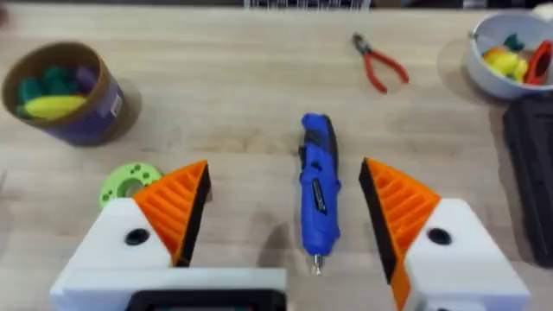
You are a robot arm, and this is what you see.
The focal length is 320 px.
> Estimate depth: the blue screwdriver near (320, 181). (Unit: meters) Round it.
0.41 meters.
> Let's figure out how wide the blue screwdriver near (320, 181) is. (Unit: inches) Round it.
2 inches.
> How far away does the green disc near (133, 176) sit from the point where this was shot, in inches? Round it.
18 inches.
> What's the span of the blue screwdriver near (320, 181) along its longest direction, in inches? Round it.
8 inches.
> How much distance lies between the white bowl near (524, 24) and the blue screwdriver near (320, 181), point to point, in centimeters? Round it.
41 centimeters.
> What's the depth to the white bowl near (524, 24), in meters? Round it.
0.49 meters.
